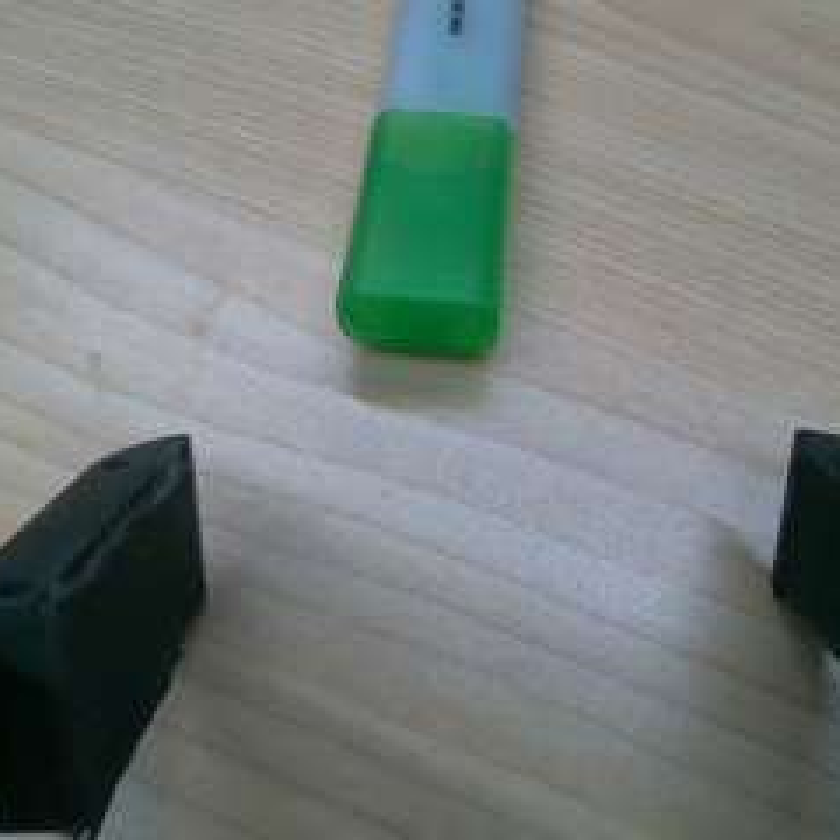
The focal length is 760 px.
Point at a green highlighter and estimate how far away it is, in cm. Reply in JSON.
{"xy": [425, 253], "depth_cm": 11.2}
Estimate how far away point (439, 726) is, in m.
0.10
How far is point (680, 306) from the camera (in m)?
0.13
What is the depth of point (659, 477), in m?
0.11
